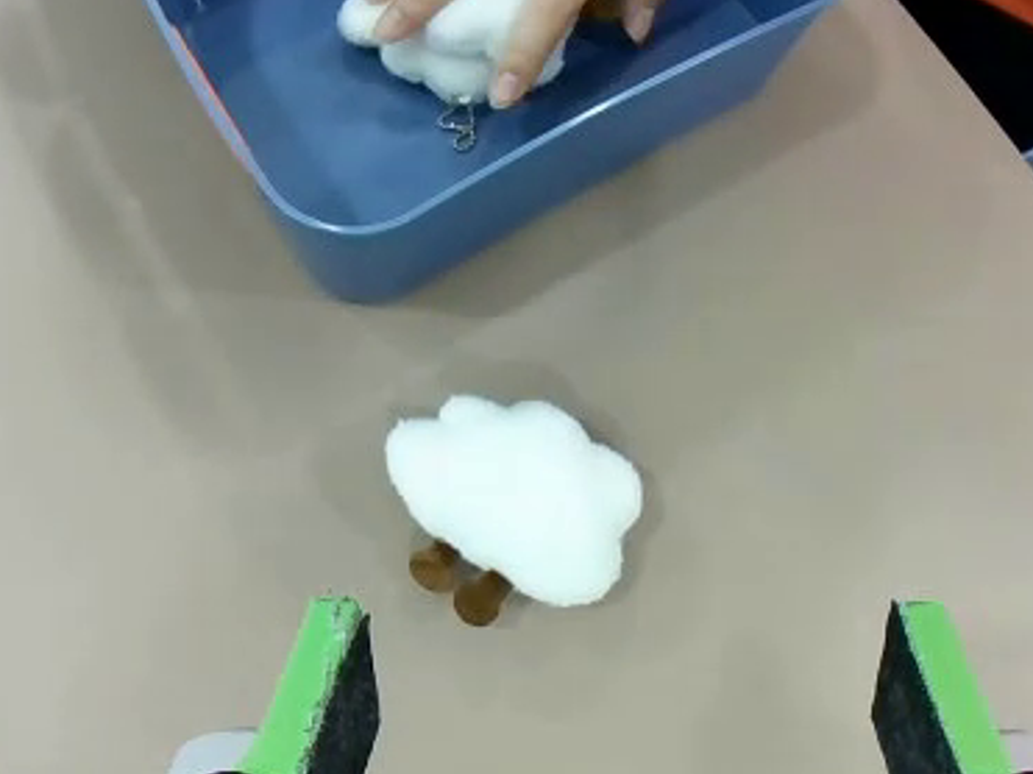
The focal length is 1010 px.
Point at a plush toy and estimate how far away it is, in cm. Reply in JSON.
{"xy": [527, 508], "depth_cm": 38.0}
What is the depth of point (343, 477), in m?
0.41
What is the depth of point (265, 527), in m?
0.40
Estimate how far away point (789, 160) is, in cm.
49.2
